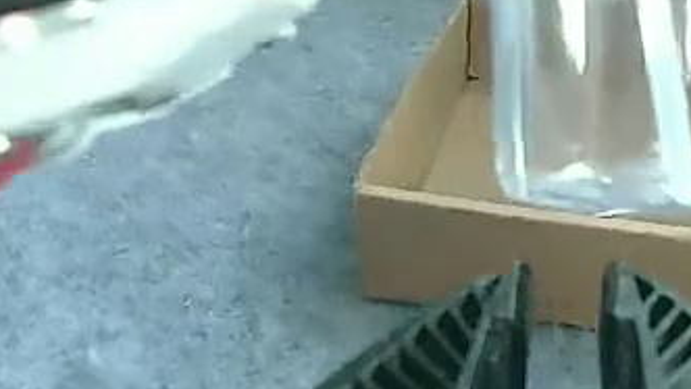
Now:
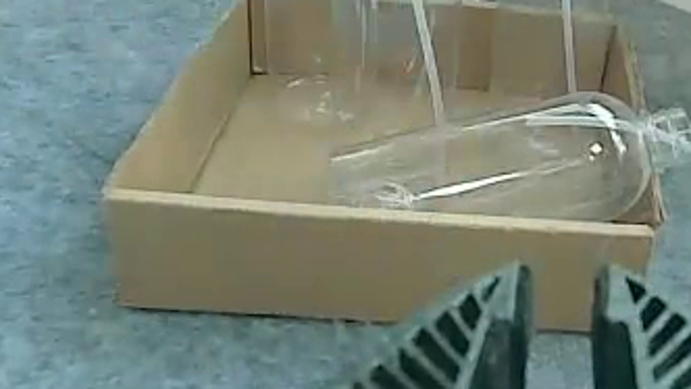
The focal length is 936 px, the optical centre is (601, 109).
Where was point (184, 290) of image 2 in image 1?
[418, 284]
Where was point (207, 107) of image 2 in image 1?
[432, 109]
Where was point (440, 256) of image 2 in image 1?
[659, 269]
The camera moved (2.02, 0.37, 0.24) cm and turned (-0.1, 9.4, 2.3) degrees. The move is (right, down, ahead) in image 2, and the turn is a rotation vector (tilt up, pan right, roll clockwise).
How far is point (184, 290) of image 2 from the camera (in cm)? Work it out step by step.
In image 1: (418, 284)
Lens distortion: small
With the camera's turn undone = (418, 284) rotated by (0.1, -9.4, -2.3) degrees = (260, 301)
Disparity in x = 260 - 184 = 76 px
Pixels from centre = 260 - 601 = -341 px
Depth = (focal length × move right - pixels from centre × move ahead) / disparity = (936 × 2.02 - (-341) × 0.24) / 76 = (1890.72 - (-81.84)) / 76 = 1972.56 / 76 = 26.0 cm
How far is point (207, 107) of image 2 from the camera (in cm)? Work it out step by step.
In image 1: (432, 109)
Lens distortion: small
With the camera's turn undone = (432, 109) rotated by (0.1, -9.4, -2.3) degrees = (267, 118)
Disparity in x = 267 - 207 = 60 px
Pixels from centre = 267 - 601 = -334 px
Depth = (focal length × move right - pixels from centre × move ahead) / disparity = (936 × 2.02 - (-334) × 0.24) / 60 = (1890.72 - (-80.16)) / 60 = 1970.88 / 60 = 32.8 cm
